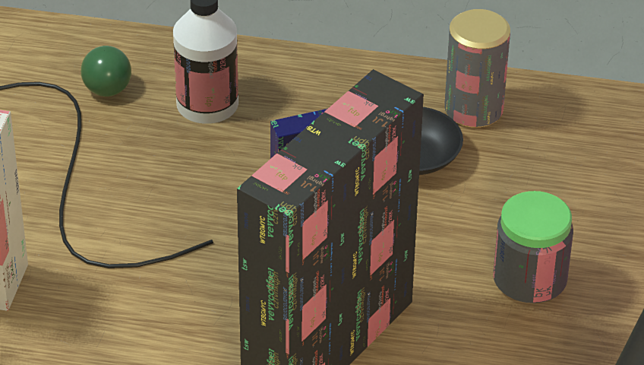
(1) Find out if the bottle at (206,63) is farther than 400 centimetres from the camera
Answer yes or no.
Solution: no
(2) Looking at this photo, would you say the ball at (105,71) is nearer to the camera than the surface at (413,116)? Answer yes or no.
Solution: no
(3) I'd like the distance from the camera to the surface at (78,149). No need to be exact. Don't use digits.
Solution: two hundred forty-three centimetres
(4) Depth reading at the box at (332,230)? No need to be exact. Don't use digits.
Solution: two hundred four centimetres
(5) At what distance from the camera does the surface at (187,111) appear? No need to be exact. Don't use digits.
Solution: two hundred forty-six centimetres
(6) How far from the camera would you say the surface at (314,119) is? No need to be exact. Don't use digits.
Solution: two hundred thirty-seven centimetres
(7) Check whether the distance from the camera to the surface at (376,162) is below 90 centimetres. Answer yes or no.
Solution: no
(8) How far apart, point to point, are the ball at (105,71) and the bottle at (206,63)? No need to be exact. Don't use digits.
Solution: twelve centimetres
